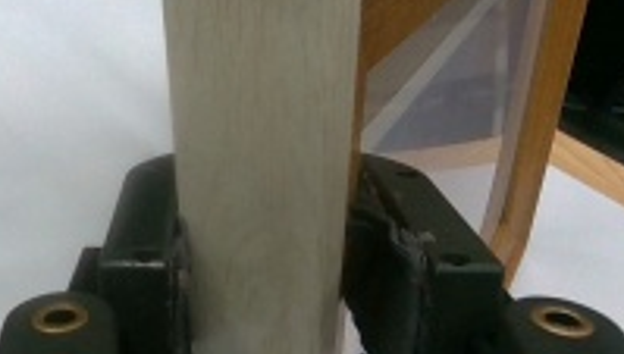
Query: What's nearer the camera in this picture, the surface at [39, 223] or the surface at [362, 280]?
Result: surface at [362, 280]
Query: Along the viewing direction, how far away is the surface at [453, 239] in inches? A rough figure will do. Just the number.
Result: 3
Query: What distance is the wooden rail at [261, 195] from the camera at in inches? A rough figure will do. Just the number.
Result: 3
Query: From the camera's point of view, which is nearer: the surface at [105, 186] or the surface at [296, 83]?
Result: surface at [296, 83]
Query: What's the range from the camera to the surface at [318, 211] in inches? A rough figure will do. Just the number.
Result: 3
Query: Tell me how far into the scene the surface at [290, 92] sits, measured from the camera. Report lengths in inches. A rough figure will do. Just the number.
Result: 3
